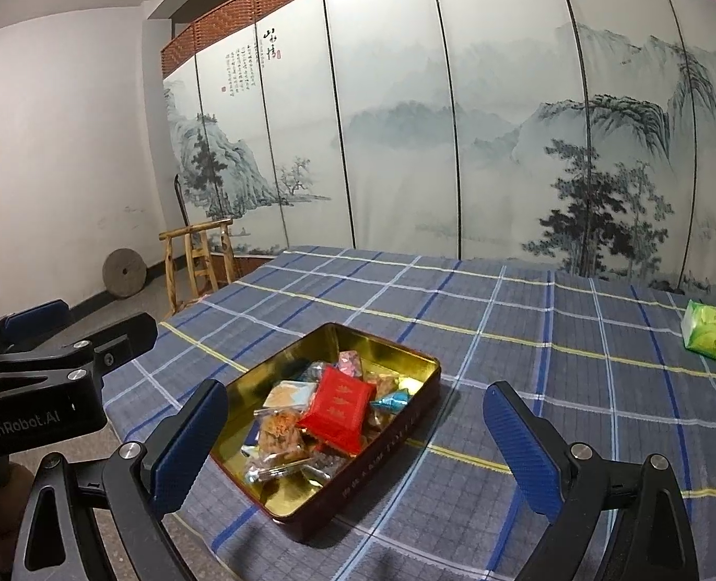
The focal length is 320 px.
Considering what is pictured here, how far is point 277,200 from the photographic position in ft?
5.507

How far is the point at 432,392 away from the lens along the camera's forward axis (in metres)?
0.328

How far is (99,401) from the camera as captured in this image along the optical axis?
0.236 ft

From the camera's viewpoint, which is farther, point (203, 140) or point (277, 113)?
point (203, 140)

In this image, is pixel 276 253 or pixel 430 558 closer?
pixel 430 558

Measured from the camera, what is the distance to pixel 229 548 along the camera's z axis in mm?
195

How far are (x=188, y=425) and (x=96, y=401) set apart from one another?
0.032 m

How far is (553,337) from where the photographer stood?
41.7 cm

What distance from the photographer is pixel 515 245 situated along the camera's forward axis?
109.8 centimetres

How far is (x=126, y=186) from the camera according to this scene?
94.76 inches

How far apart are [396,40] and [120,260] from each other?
290.7 cm

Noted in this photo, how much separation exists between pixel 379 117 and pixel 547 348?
3.628ft

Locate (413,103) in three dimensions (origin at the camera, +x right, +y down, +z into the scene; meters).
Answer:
(0.214, -0.714, 1.066)

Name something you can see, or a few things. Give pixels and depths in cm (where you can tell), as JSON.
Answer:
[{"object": "red packet", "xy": [338, 404], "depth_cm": 29.4}, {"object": "wooden chair", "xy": [199, 261]}, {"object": "green tissue pack", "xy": [715, 334]}]

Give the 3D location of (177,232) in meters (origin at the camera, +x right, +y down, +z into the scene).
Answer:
(-0.890, -0.289, 1.400)

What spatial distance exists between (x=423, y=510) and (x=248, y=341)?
1.241 ft

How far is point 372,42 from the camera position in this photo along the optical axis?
1.014 metres
